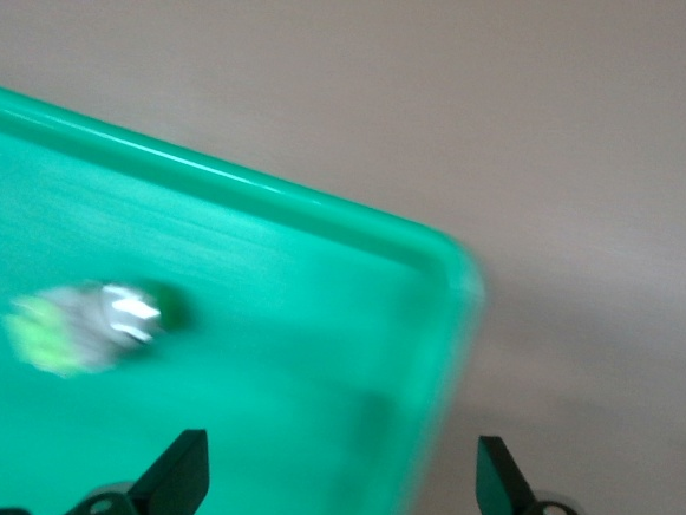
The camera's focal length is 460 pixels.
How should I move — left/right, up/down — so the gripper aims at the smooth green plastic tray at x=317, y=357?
Left: 19mm / up: 19mm
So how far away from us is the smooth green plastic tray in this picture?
243mm
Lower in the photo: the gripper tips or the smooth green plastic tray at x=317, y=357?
The gripper tips
